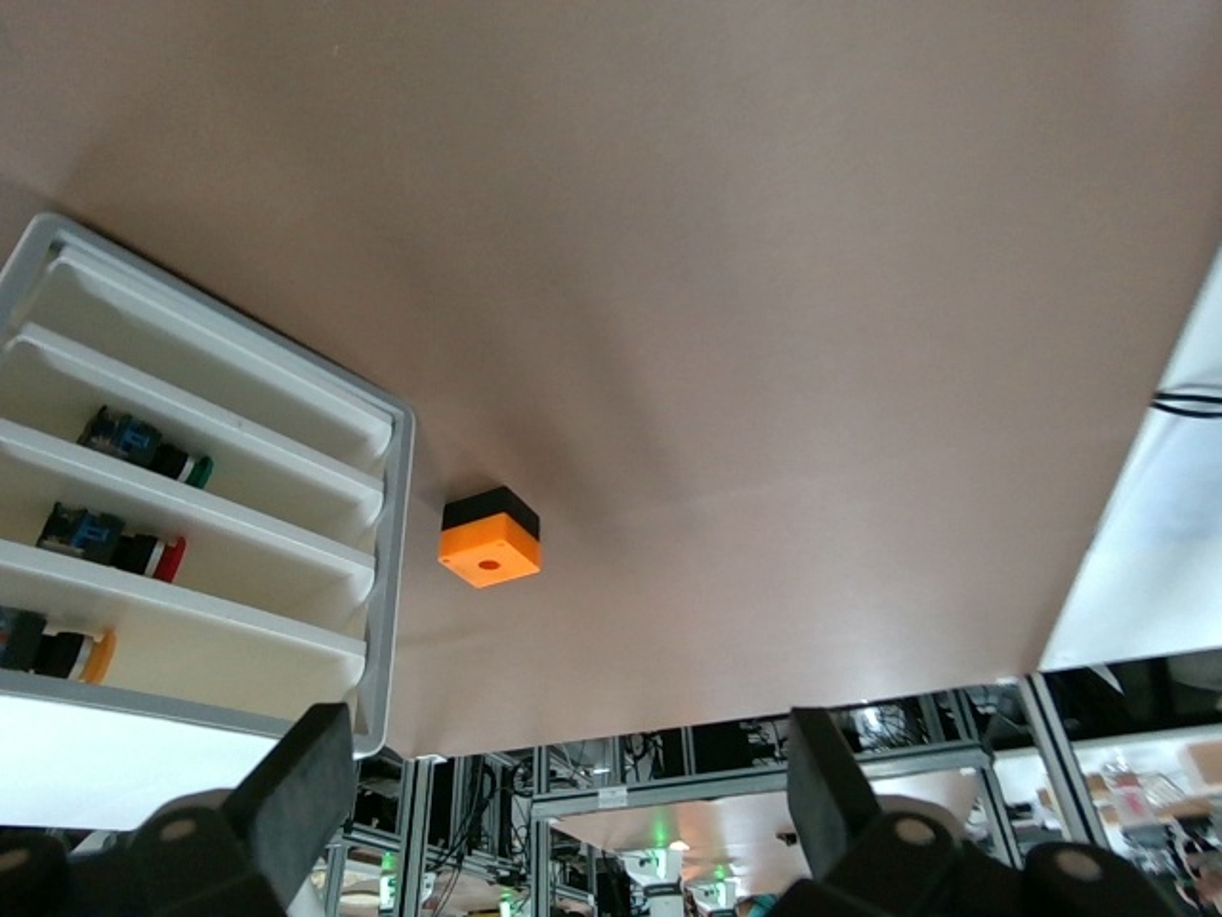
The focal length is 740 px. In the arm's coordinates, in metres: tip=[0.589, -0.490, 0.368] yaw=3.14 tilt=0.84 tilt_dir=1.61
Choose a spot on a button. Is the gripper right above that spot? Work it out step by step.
Button: pixel (67, 650)
Going straight down, the gripper lands at: (555, 17)
Offset right in the picture ≈ -0.319 m
Offset up in the picture ≈ -0.248 m
Picture right, in the arm's axes = (cos(yaw), sin(yaw)) = (cos(3.14), sin(3.14)) = (-1.000, 0.002)
Picture up, in the arm's axes = (-sin(yaw), cos(yaw)) = (-0.002, -1.000)
Move = offset right × picture right + offset up × picture up = -0.319 × (-1.000, 0.002) + (-0.248) × (-0.002, -1.000) = (0.319, 0.247) m
New position = tip + move = (0.589, -0.490) + (0.319, 0.247) = (0.908, -0.243) m
Distance to move = √(0.319² + 0.247²) = 0.403 m
Lined up (within 0.02 m)? 0.403 ≥ 0.02, so no
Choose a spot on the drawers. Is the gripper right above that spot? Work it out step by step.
Drawers: pixel (210, 499)
Going straight down, the gripper lands at: (555, 17)
Offset right in the picture ≈ -0.240 m
Offset up in the picture ≈ -0.215 m
Picture right, in the arm's axes = (cos(yaw), sin(yaw)) = (cos(3.14), sin(3.14)) = (-1.000, 0.002)
Picture up, in the arm's axes = (-sin(yaw), cos(yaw)) = (-0.002, -1.000)
Move = offset right × picture right + offset up × picture up = -0.240 × (-1.000, 0.002) + (-0.215) × (-0.002, -1.000) = (0.240, 0.215) m
New position = tip + move = (0.589, -0.490) + (0.240, 0.215) = (0.829, -0.275) m
Distance to move = √(0.240² + 0.215²) = 0.322 m
Lined up (within 0.02 m)? 0.322 ≥ 0.02, so no
